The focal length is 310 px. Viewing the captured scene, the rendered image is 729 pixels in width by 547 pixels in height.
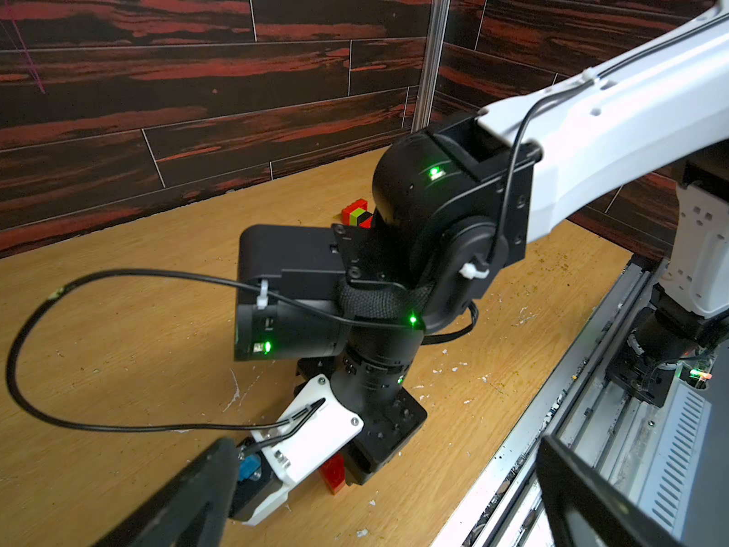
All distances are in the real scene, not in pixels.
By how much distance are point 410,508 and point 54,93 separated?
695 millimetres

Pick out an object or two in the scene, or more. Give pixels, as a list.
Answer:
- red brick (334,473)

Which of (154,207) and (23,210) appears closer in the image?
(23,210)

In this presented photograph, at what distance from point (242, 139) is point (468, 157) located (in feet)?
2.120

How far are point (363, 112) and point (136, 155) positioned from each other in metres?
0.538

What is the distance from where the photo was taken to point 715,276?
0.290 m

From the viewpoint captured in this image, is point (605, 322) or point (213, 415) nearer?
point (213, 415)

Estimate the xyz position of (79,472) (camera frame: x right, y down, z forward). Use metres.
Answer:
(-0.286, 0.187, 0.321)

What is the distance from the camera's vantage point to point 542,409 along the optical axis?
393 millimetres

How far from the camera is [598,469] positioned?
0.340 meters

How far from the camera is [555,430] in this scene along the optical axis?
0.379m

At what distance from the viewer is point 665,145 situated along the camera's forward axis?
161mm

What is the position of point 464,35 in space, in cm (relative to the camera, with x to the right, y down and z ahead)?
(26.6, -59.2, 80.5)

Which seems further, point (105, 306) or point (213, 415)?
point (105, 306)

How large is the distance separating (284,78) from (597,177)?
674 mm

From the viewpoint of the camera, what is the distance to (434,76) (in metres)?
0.901

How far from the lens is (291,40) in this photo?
2.071ft

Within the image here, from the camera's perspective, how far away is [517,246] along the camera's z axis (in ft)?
0.519
